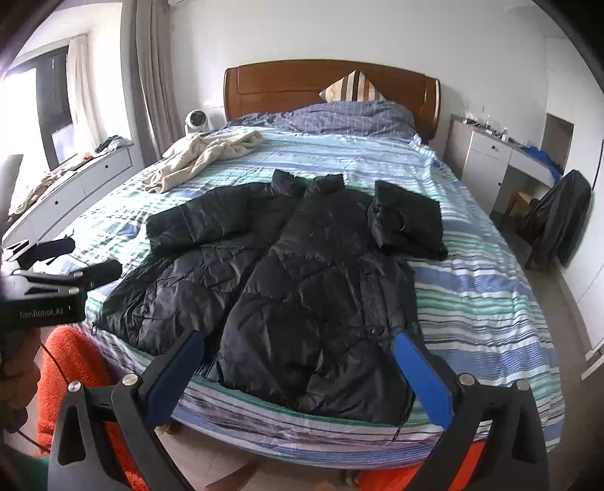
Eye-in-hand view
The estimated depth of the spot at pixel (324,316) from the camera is 12 inches.
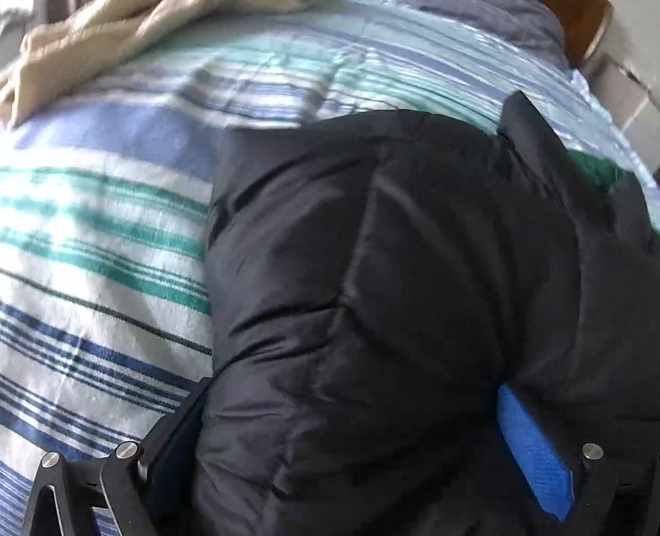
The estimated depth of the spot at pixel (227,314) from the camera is 4 inches.
